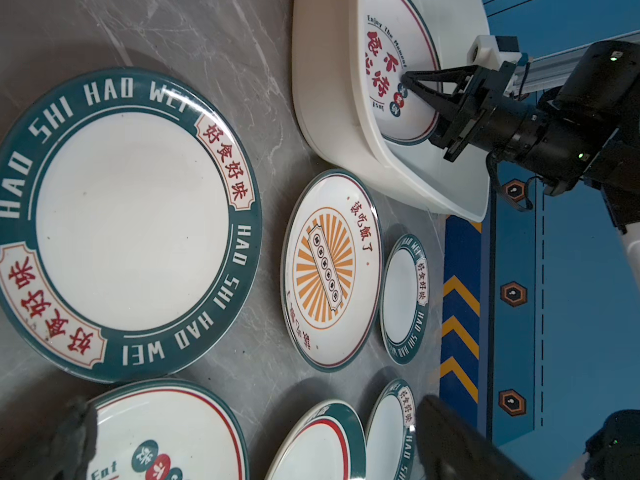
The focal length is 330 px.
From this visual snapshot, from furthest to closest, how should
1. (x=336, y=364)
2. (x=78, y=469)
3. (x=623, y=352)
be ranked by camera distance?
(x=623, y=352) → (x=336, y=364) → (x=78, y=469)

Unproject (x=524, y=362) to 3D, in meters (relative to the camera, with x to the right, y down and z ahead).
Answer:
(0.384, 0.220, 0.744)

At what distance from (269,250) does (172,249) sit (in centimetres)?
10.3

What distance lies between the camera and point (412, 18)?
0.489 metres

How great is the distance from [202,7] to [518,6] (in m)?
0.565

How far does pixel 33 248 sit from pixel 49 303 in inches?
1.12

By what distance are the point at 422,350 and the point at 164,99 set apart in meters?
0.595

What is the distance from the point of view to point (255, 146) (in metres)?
0.291

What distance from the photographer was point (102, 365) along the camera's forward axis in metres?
0.172

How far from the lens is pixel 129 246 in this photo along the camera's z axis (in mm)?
197

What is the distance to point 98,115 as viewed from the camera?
0.170 meters

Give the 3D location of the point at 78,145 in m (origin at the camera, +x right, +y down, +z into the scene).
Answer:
(-0.136, -0.050, 0.163)

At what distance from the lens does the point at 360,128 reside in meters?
0.288

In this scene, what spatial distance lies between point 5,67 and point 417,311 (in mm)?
587

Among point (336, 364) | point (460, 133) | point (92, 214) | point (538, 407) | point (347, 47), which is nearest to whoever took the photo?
point (92, 214)

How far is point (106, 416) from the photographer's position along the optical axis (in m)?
0.173

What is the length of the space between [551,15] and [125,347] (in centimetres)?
76.5

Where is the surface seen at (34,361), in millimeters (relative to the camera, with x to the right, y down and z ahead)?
(-154, 62, 156)

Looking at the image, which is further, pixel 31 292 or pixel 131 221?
pixel 131 221

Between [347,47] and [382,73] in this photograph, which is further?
[382,73]

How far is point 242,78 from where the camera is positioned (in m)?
0.276

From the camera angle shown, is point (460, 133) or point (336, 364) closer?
point (336, 364)

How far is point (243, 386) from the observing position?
28.6 centimetres
